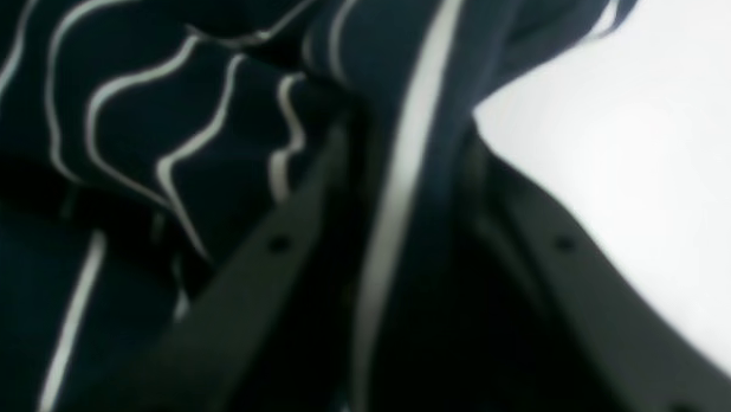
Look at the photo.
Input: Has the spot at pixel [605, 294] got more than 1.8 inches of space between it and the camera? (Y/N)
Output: Y.
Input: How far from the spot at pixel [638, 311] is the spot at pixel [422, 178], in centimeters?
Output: 3.9
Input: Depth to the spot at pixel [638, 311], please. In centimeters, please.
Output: 6.9
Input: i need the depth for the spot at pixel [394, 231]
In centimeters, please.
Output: 9.8
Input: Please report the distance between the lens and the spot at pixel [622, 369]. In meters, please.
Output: 0.061
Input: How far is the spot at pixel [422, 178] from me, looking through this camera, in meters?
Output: 0.098
